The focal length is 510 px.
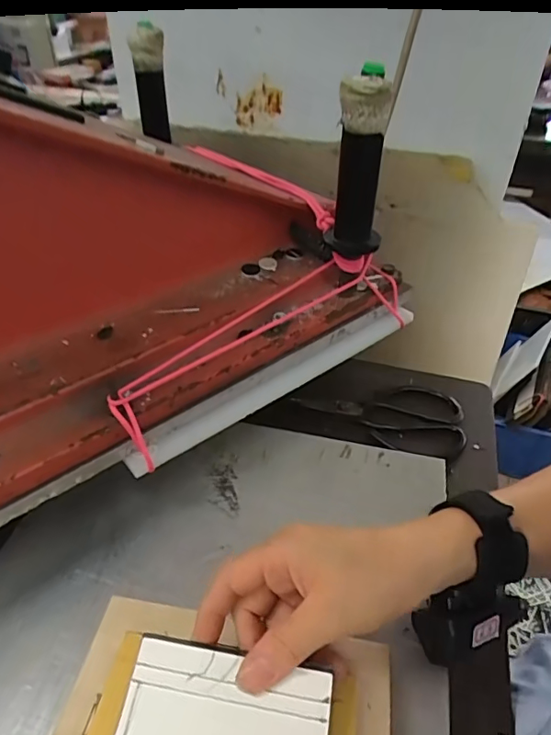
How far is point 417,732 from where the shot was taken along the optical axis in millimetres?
294

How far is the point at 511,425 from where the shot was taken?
5.426ft

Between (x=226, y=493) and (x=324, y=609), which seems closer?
(x=324, y=609)

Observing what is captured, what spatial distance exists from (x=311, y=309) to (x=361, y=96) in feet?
0.551

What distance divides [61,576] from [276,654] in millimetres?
178

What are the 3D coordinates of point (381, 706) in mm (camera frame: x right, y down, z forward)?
(61, 194, 292)

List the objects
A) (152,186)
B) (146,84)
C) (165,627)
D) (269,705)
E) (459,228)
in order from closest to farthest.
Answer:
(269,705), (165,627), (152,186), (146,84), (459,228)

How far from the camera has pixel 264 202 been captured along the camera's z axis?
1.443ft

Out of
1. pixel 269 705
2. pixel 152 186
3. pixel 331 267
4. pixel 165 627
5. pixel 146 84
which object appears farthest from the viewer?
pixel 146 84

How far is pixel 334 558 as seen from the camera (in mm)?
280

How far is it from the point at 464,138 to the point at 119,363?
0.460 metres

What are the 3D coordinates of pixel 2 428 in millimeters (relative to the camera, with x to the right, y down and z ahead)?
(-175, 39, 328)

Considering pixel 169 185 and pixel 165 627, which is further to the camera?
pixel 169 185

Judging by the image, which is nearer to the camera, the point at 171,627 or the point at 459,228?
the point at 171,627

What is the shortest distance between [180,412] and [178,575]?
117 millimetres

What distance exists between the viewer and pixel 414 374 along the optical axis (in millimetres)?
580

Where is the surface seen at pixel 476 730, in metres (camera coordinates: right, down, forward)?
(0.125, 0.227, 0.320)

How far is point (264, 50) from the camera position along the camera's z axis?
0.622 meters

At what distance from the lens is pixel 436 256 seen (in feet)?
2.491

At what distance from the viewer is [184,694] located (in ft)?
0.899

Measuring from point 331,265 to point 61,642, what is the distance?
0.359m

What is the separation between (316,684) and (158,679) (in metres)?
0.086

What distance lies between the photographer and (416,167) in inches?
25.82
